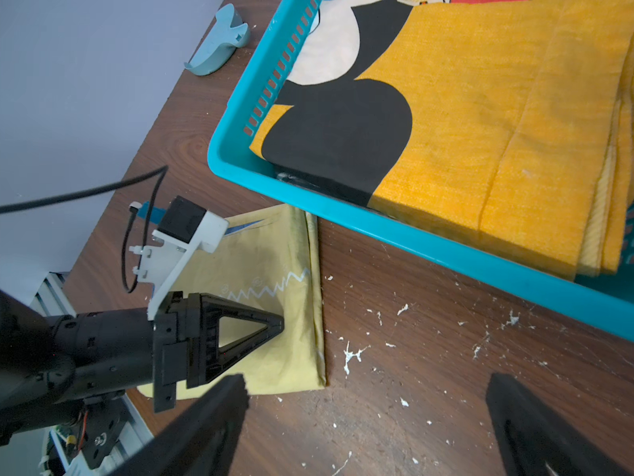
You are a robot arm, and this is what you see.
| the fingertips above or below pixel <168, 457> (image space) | above |
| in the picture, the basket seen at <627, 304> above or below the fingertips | above |
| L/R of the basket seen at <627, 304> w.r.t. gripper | right |
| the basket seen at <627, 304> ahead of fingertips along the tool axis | 3cm |
